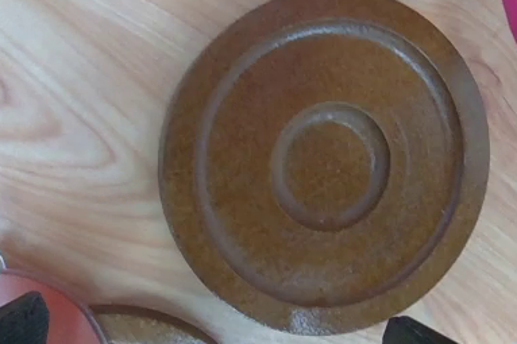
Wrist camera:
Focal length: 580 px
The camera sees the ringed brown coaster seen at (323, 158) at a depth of 190 mm.
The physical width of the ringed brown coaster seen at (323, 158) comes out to 110 mm.
